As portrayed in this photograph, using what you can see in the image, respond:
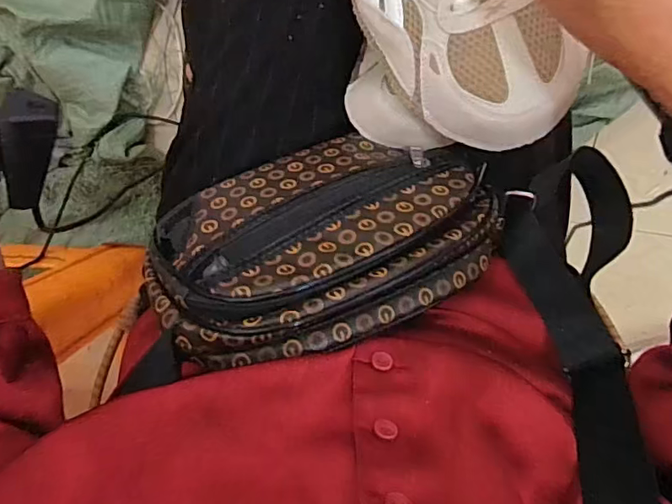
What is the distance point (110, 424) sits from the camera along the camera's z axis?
229mm

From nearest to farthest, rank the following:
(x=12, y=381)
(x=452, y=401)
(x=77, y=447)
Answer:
(x=77, y=447), (x=452, y=401), (x=12, y=381)

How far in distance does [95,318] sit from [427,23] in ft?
1.643

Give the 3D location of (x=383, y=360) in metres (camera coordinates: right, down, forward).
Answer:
(0.026, 0.061, 0.289)

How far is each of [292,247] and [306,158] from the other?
0.271 feet

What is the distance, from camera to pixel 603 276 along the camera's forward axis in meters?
0.821

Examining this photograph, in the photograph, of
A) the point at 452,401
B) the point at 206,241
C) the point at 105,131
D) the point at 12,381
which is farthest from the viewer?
the point at 105,131

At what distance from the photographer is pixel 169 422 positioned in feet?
0.779

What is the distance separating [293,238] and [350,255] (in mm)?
37

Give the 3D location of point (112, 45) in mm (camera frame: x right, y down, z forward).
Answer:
(-339, -313, 767)

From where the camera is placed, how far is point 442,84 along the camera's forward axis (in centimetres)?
31.1

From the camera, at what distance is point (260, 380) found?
262 millimetres

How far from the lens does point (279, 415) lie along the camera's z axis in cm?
25.2

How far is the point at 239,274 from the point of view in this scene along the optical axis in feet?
0.919

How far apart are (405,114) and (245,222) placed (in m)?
0.132

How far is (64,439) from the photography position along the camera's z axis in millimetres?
217

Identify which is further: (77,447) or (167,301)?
(167,301)

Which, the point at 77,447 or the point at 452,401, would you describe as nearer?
the point at 77,447

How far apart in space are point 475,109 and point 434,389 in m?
0.165

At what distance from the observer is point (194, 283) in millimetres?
280

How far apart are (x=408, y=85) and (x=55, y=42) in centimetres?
65.0

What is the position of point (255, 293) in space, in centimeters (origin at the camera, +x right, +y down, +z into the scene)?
(-4.2, 2.2, 26.7)

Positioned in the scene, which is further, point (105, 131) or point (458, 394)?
point (105, 131)
